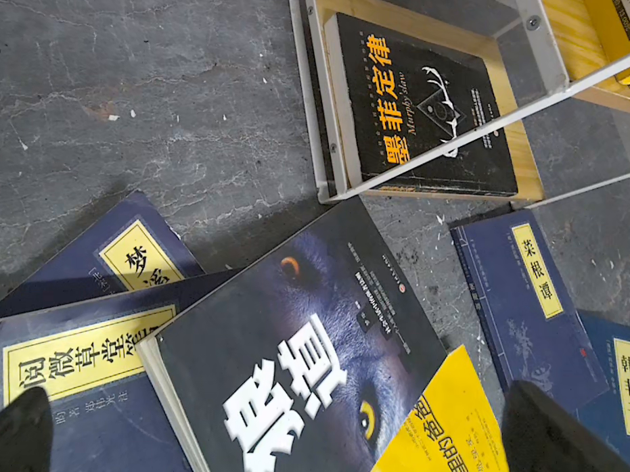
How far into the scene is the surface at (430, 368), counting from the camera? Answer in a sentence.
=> Seen from the camera, the surface at (430, 368) lies at a depth of 38.4 centimetres.
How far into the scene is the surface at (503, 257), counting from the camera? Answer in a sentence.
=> Seen from the camera, the surface at (503, 257) lies at a depth of 50.5 centimetres.
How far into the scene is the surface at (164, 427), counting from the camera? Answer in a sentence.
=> Seen from the camera, the surface at (164, 427) lies at a depth of 26.7 centimetres.
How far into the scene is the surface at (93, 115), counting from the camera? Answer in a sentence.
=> Seen from the camera, the surface at (93, 115) lies at a depth of 29.1 centimetres.
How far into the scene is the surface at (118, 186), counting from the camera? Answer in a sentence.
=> Seen from the camera, the surface at (118, 186) lies at a depth of 29.3 centimetres.
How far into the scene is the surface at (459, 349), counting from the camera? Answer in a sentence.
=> Seen from the camera, the surface at (459, 349) lies at a depth of 42.5 centimetres.
